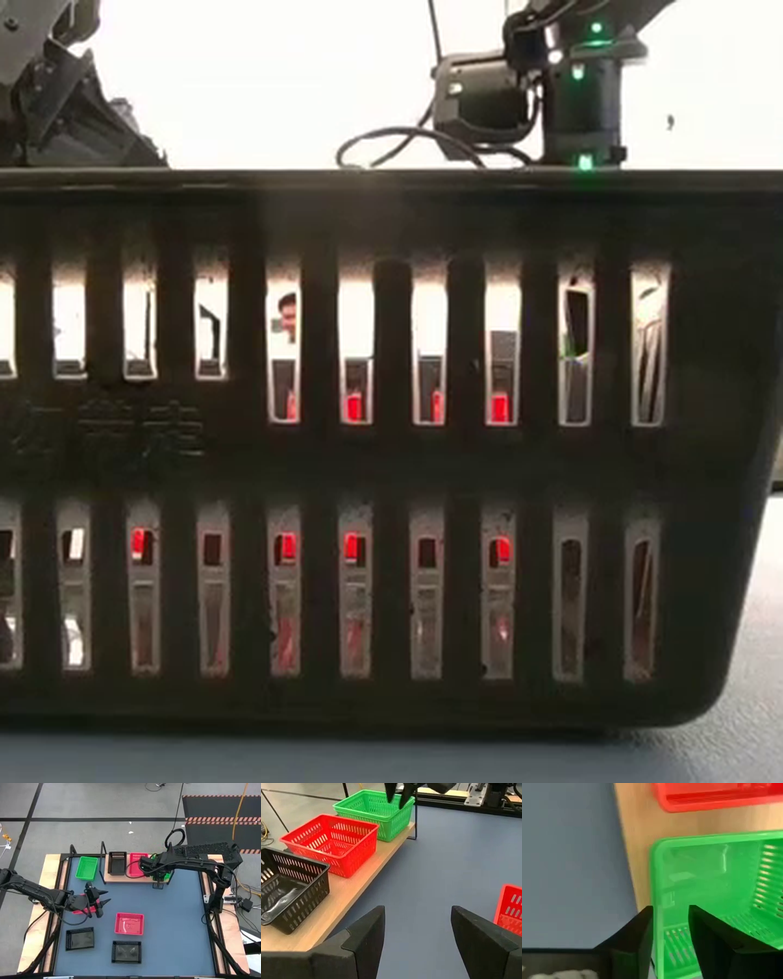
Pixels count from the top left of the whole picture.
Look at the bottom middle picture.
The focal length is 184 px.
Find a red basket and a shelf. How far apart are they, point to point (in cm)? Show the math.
Red basket: at (331, 841), depth ≈ 41.5 cm
Shelf: at (354, 892), depth ≈ 30.2 cm
Difference across the image ≈ 13.6 cm
Depth difference = 41.5 - 30.2 = 11.3 cm
Distance = √(difference across the image² + depth difference²) = √(13.6² + 11.3²) = 17.7 cm
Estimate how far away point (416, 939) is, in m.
0.287
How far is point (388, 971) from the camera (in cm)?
25.6
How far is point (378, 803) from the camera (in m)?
0.462
